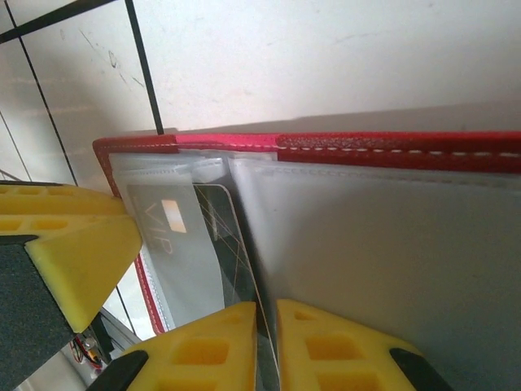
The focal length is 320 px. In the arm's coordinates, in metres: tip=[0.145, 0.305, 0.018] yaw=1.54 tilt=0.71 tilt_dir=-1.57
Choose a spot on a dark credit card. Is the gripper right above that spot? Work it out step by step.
Dark credit card: at (228, 235)
Spot straight below the gripper: (273, 312)
Error right in the image ≈ -0.015 m
Error up in the image ≈ 0.023 m
Image right, in the arm's axes = (cos(yaw), sin(yaw)) = (cos(1.54), sin(1.54)) = (0.031, 1.000)
Image up, in the arm's axes = (-sin(yaw), cos(yaw)) = (-1.000, 0.031)
Move = error right * image right + error up * image up = -0.015 * (0.031, 1.000) + 0.023 * (-1.000, 0.031) = (-0.023, -0.014) m
Goal = tip + move = (0.145, 0.305) + (-0.023, -0.014) = (0.122, 0.291) m
Length of the move = sqrt((-0.023)^2 + (-0.014)^2) = 0.027 m
Lined up (within 0.02 m)? 0.027 >= 0.02, so no
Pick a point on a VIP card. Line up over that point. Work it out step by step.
VIP card: at (167, 220)
Spot straight below the gripper: (273, 312)
Error right in the image ≈ -0.045 m
Error up in the image ≈ 0.017 m
Image right, in the arm's axes = (cos(yaw), sin(yaw)) = (cos(1.54), sin(1.54)) = (0.031, 1.000)
Image up, in the arm's axes = (-sin(yaw), cos(yaw)) = (-1.000, 0.031)
Move = error right * image right + error up * image up = -0.045 * (0.031, 1.000) + 0.017 * (-1.000, 0.031) = (-0.018, -0.044) m
Goal = tip + move = (0.145, 0.305) + (-0.018, -0.044) = (0.127, 0.261) m
Length of the move = sqrt((-0.018)^2 + (-0.044)^2) = 0.048 m
Lined up already (within 0.02 m)? 0.048 >= 0.02, so no
